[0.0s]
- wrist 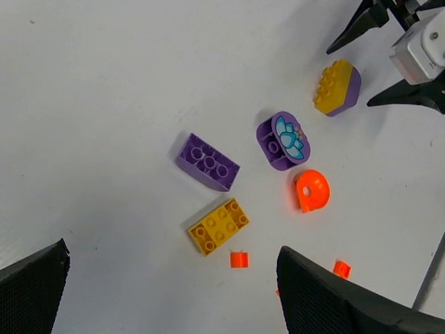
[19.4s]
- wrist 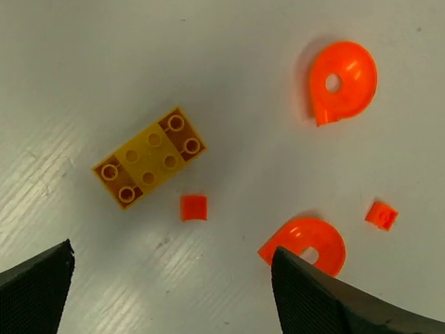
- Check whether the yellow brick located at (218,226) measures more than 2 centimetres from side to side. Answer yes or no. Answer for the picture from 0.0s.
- Yes
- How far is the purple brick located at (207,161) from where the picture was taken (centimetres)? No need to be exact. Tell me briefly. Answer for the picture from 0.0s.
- That's 38 centimetres.
